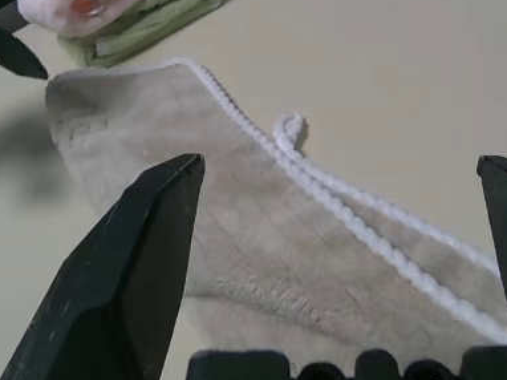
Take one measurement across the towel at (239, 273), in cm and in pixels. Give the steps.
Physical span ≈ 11.7 cm
Edge pixels: (196, 332), (317, 167)
Span in pixels = sqrt((317 - 196)^2 + (332 - 167)^2) = 205 px
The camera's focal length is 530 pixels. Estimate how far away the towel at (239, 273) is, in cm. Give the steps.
Distance = focal length * physical span / span in pixels = 530 * 11.7 / 205 = 30.2 cm
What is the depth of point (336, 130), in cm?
34.2
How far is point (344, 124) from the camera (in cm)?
34.4
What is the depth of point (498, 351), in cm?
6.3
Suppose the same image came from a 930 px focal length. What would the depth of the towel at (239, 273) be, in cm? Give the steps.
Distance = focal length * physical span / span in pixels = 930 * 11.7 / 205 = 53.1 cm
